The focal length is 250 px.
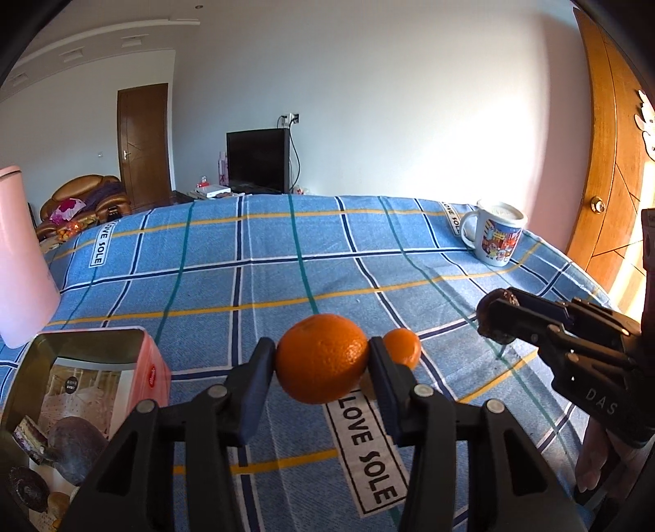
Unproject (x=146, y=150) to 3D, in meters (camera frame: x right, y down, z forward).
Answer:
(-2.807, -2.093, 2.907)

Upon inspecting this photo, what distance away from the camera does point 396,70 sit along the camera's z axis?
2.894 feet

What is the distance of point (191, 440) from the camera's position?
5.1 cm

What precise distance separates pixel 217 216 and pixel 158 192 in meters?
4.275

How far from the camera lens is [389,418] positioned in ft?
0.245

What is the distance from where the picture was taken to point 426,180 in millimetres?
1070

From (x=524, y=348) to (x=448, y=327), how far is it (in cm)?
9.8

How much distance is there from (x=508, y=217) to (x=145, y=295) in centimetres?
53.9

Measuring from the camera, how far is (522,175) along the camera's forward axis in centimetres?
73.7

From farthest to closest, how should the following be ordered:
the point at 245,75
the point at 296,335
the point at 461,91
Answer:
1. the point at 245,75
2. the point at 461,91
3. the point at 296,335

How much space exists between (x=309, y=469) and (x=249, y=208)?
13.12 inches

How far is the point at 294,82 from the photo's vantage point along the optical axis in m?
1.304

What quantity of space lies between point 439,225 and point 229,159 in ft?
6.369

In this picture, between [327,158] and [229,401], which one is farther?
[327,158]

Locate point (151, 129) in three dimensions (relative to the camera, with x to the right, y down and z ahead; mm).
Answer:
(-2714, -2430, 2789)

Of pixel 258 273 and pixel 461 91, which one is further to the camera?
pixel 461 91

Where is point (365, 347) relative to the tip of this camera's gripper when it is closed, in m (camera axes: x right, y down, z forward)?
(0.021, -0.004, -0.021)

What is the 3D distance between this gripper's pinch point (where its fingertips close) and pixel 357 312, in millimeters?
123

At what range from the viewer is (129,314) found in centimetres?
21.4

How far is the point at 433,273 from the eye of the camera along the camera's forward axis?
313mm

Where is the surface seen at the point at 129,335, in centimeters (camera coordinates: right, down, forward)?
(-14.3, 4.1, 14.4)

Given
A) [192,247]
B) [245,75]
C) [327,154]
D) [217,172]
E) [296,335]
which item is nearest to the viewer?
[296,335]

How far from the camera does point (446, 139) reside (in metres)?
0.912

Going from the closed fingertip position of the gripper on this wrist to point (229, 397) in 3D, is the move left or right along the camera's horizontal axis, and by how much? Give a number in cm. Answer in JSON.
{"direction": "left", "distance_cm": 3.0}

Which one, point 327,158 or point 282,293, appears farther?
point 327,158

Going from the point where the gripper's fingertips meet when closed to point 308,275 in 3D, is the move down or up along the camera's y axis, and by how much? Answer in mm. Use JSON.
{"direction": "up", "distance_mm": 40}

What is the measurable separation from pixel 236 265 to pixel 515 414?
0.335m
